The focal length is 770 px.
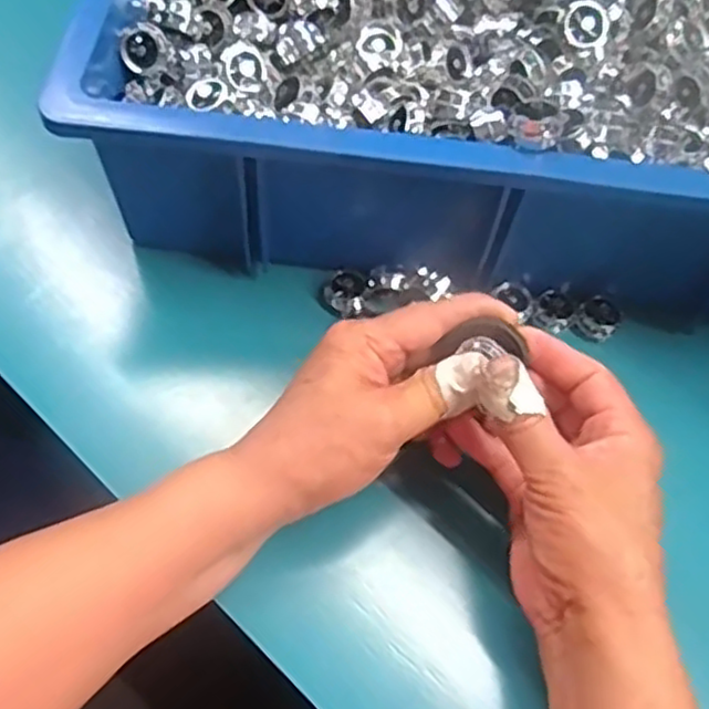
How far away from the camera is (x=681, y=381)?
1.489 feet

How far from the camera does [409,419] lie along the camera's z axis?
329 mm

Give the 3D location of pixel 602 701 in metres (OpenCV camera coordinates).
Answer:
(0.092, 0.131, 0.284)

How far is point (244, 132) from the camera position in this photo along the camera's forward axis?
35.7 centimetres

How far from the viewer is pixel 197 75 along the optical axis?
1.371ft

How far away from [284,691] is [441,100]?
1.349 feet

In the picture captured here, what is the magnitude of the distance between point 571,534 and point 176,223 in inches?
10.66

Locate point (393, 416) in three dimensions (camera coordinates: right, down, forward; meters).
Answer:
(0.016, 0.028, 0.326)

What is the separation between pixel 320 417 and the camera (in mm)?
325

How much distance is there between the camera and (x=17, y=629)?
294mm

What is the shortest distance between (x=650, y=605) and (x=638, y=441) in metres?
0.071

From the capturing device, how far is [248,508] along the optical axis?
321 mm

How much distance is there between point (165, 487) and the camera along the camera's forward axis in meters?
0.328

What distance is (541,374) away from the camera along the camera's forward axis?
361 millimetres

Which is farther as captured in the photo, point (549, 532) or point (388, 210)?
point (388, 210)

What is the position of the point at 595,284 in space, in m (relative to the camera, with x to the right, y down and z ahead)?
(0.139, -0.038, 0.458)

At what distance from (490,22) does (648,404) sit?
231 mm

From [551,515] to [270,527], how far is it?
11.9 cm

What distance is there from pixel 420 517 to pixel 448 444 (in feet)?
0.132
